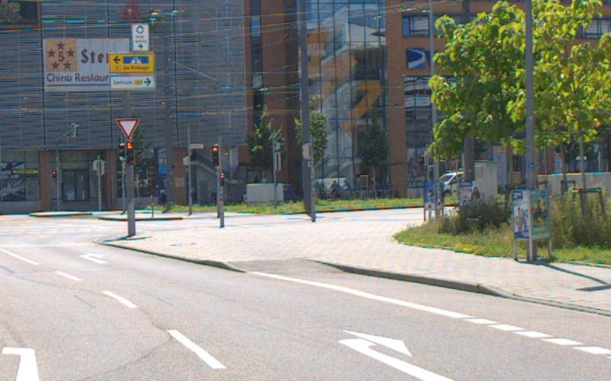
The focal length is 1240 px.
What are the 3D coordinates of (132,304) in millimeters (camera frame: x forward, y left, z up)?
(17387, 2452, -1539)

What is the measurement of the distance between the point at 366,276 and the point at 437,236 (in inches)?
265

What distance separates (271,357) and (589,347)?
3.08 metres

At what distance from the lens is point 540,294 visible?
1823 centimetres

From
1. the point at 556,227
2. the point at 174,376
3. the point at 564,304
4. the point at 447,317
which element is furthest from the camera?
the point at 556,227

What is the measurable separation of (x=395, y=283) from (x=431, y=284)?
60 centimetres

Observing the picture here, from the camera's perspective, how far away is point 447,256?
25.2m

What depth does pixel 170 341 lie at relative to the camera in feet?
42.6

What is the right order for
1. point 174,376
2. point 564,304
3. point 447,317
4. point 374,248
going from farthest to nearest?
point 374,248, point 564,304, point 447,317, point 174,376

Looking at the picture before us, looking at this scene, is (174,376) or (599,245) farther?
(599,245)

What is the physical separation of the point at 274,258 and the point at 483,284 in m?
9.05

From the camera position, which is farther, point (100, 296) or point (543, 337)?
point (100, 296)

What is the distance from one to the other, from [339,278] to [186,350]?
1068cm

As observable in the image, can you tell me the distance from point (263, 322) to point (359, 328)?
53.0 inches

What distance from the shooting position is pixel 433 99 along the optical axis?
34198 mm

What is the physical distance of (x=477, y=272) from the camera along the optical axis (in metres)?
21.5

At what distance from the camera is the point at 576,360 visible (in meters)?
11.2

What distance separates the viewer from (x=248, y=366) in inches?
435

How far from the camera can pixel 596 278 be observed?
1943 cm

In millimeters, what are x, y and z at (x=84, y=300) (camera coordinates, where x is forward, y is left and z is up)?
(18035, 3252, -1542)

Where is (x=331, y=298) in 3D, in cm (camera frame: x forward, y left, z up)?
(1816, -37, -150)

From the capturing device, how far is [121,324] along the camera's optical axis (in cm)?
1475

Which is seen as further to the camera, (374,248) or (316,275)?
(374,248)
